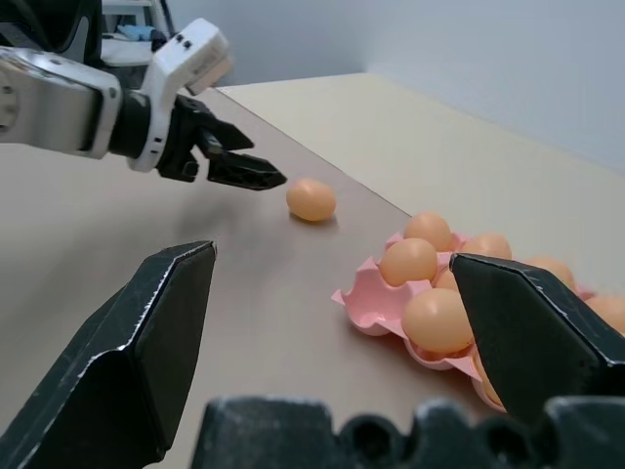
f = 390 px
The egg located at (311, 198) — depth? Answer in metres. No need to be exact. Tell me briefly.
Roughly 0.36 m.
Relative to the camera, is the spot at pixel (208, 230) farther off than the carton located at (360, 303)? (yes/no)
Yes
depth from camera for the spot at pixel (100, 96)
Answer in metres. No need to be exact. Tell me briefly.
Close to 0.26 m.
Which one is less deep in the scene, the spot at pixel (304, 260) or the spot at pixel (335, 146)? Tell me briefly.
Closer: the spot at pixel (304, 260)
